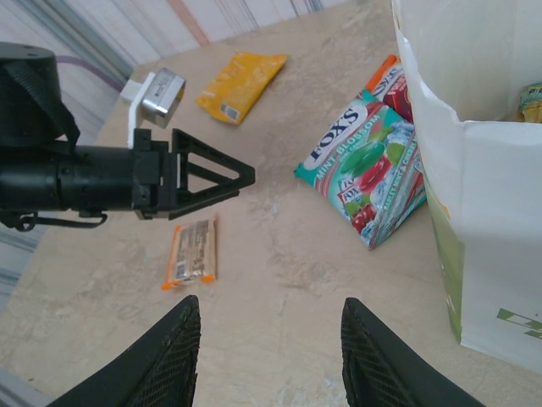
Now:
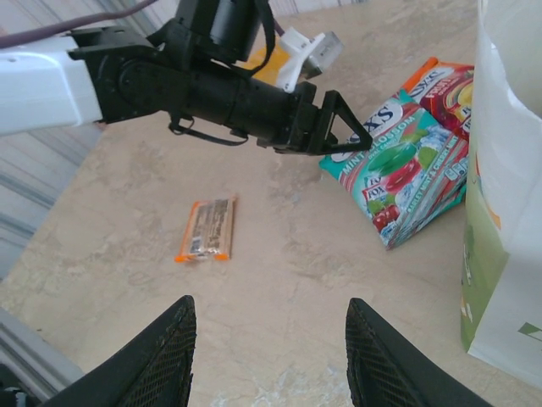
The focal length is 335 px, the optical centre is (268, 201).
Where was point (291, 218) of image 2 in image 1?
[273, 230]
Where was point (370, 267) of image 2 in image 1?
[355, 270]
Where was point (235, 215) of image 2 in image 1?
[217, 235]
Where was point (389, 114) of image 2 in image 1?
[355, 115]
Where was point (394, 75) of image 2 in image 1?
[356, 77]
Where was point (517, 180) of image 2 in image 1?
[448, 169]
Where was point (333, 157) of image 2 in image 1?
[305, 164]
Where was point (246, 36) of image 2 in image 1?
moved
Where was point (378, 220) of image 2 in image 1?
[356, 222]
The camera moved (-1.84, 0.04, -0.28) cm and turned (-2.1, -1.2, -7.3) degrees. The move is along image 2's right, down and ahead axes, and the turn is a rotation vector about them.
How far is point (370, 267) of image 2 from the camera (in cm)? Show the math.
Match in image 1: (355, 270)
Lens distortion: small
With the camera's turn undone = (355, 270) rotated by (2.1, 1.2, 7.3) degrees = (353, 269)
Shift in x = 353 - 370 = -17 px
Pixels from centre = 353 - 268 = 85 px
Depth = (focal length · move right - pixels from centre · move ahead) / shift = (335 · (-1.84) - 85 · (-0.28)) / (-17) = (-616.4 - (-23.8)) / (-17) = -592.6 / (-17) = 34.9 cm
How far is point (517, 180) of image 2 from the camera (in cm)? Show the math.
Match in image 1: (448, 169)
Lens distortion: small
With the camera's turn undone = (448, 169) rotated by (2.1, 1.2, 7.3) degrees = (461, 180)
Shift in x = 461 - 517 = -56 px
Pixels from centre = 461 - 268 = 193 px
Depth = (focal length · move right - pixels from centre · move ahead) / shift = (335 · (-1.84) - 193 · (-0.28)) / (-56) = (-616.4 - (-54.04)) / (-56) = -562.36 / (-56) = 10.0 cm
